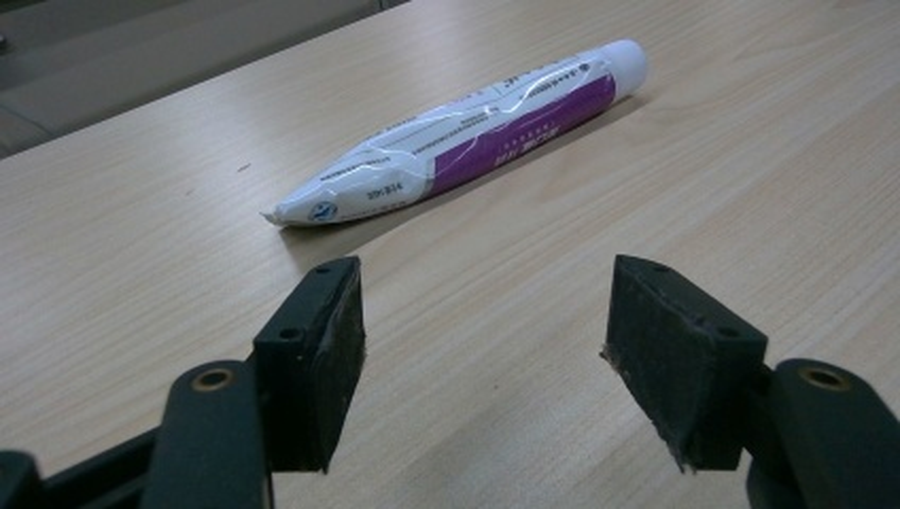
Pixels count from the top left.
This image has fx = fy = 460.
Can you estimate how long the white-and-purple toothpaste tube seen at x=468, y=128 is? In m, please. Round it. It comes to about 0.19 metres.
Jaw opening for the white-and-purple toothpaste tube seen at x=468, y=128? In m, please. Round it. About 0.04 metres.
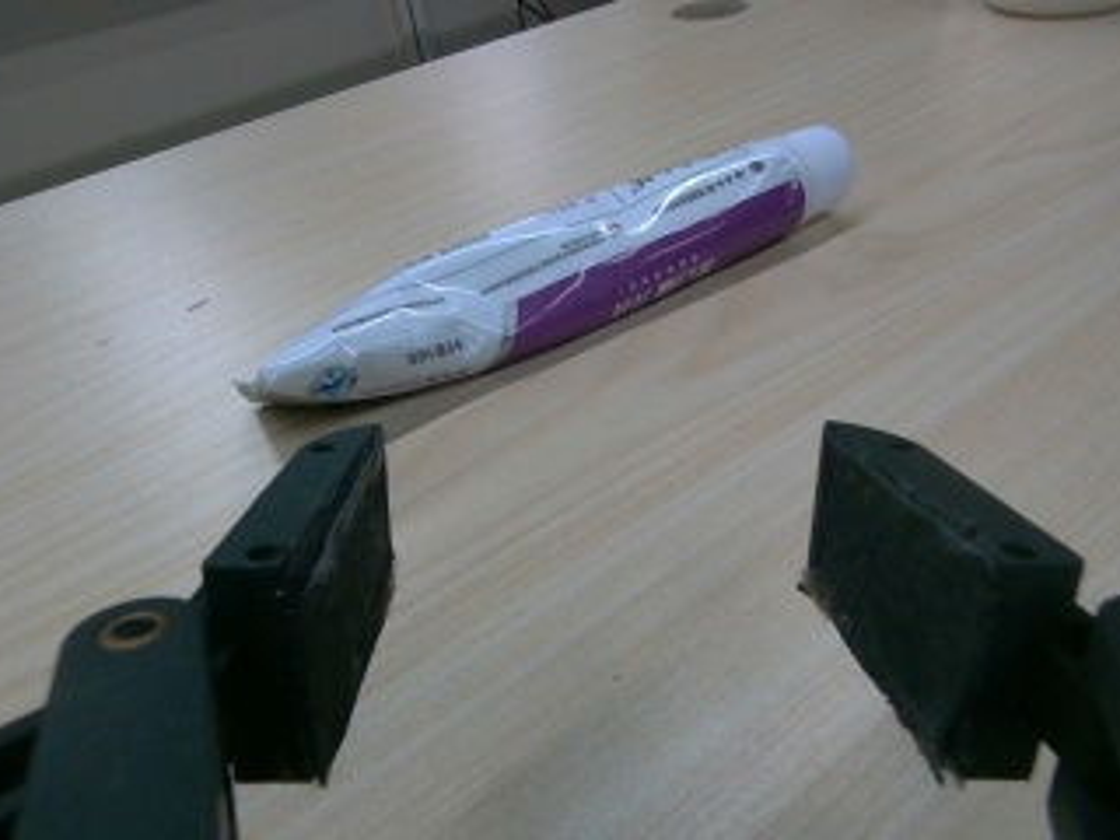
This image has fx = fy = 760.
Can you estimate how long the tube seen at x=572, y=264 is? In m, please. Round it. It comes to about 0.19 metres.
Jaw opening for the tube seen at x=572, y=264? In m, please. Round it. About 0.03 metres.
